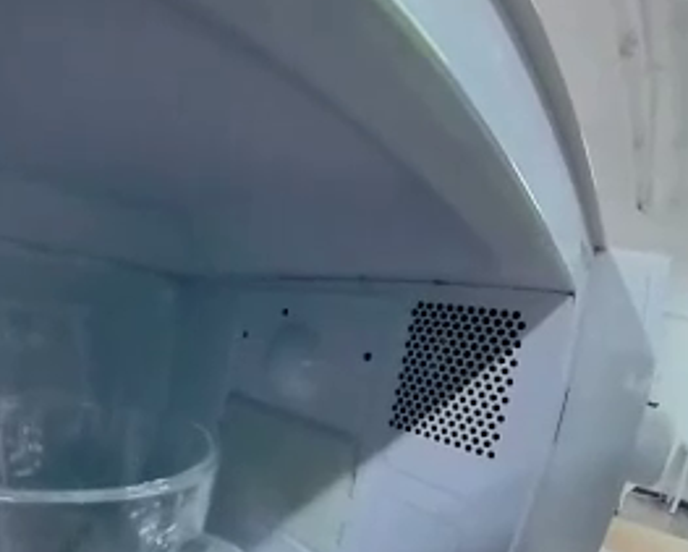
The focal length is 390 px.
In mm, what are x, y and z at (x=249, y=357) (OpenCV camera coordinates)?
(-60, 50, 246)

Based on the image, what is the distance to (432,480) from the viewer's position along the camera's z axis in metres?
0.154

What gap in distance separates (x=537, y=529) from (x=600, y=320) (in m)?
0.096

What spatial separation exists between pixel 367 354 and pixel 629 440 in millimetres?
124

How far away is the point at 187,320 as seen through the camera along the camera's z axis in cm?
29.7

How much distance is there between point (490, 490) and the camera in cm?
14.1

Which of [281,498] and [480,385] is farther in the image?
[281,498]

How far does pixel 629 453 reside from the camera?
5.64 inches

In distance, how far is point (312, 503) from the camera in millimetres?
185

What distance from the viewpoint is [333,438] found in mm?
189

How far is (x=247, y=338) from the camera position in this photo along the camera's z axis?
0.251 metres

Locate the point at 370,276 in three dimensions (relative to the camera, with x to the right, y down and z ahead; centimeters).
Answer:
(1.2, 0.0, 19.2)

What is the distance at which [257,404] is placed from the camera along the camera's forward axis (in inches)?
9.07

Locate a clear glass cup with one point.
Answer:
[51,529]

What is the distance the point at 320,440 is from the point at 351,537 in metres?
0.053

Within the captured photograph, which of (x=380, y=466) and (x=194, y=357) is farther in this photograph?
(x=194, y=357)

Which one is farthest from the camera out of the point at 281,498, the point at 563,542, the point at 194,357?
the point at 194,357
